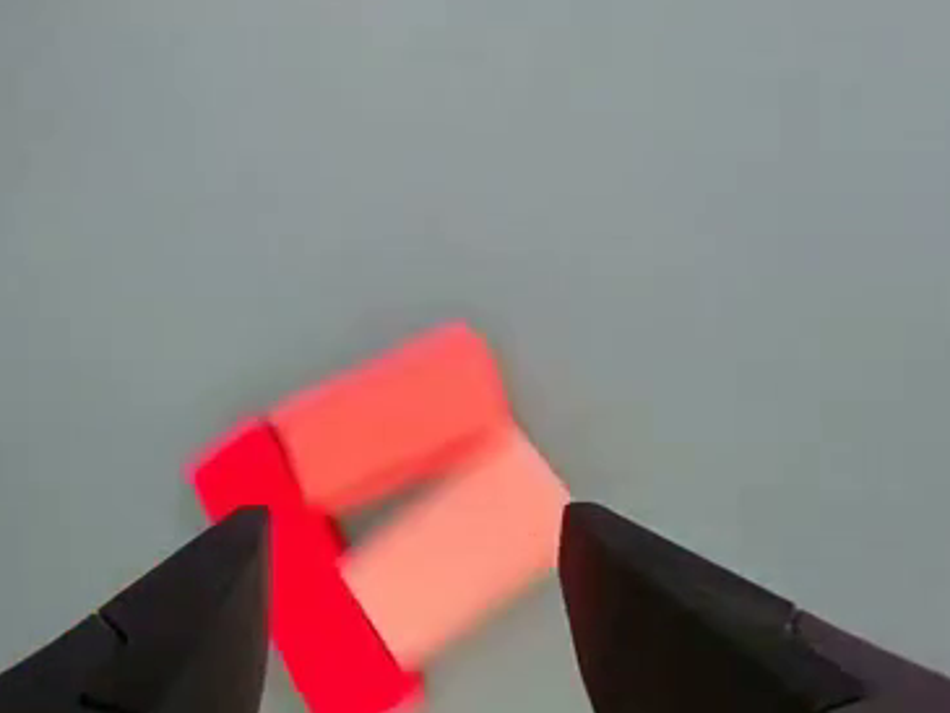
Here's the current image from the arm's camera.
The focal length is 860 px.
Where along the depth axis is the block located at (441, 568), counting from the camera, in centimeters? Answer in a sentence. From where the picture was taken, the block located at (441, 568) is about 21.8 centimeters away.
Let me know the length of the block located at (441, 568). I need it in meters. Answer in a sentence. From one end to the other, the block located at (441, 568) is roughly 0.061 meters.
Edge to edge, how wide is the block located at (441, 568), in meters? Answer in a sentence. Width-wise, the block located at (441, 568) comes in at 0.032 meters.
